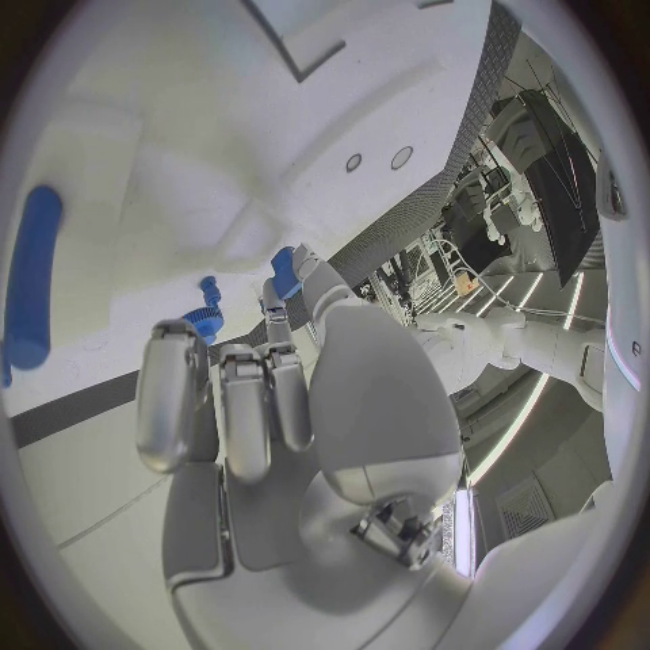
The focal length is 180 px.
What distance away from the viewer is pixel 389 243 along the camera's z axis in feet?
1.26

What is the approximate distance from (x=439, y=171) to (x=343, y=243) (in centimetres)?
15.3

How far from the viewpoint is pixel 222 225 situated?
0.311ft

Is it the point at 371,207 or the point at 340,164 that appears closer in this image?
the point at 340,164

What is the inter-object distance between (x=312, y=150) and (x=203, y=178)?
0.06 meters

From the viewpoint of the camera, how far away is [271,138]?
0.07m

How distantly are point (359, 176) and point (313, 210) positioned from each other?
0.04 metres

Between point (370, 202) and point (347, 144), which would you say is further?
point (370, 202)

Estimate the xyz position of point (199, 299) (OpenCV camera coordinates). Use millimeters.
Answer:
(-108, -18, 144)

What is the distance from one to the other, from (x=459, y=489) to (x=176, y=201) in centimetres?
79.2

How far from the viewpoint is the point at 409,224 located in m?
0.34

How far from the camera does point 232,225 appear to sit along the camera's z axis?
0.326 feet

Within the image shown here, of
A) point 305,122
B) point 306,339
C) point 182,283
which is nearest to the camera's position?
point 305,122

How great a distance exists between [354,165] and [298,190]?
42mm

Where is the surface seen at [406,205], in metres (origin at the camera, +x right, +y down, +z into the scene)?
(0.134, -0.148, 0.240)

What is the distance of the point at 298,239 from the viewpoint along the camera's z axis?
15.5 centimetres

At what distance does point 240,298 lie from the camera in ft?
0.65

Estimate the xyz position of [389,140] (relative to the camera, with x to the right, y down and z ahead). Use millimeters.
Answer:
(47, -101, 95)

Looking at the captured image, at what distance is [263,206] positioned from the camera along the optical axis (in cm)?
10.1

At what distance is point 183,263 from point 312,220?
10.1 cm

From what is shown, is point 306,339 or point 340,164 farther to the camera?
point 306,339

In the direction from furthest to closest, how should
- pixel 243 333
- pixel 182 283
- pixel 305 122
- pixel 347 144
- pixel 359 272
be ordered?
pixel 359 272, pixel 243 333, pixel 182 283, pixel 347 144, pixel 305 122

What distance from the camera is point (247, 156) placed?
6.6cm
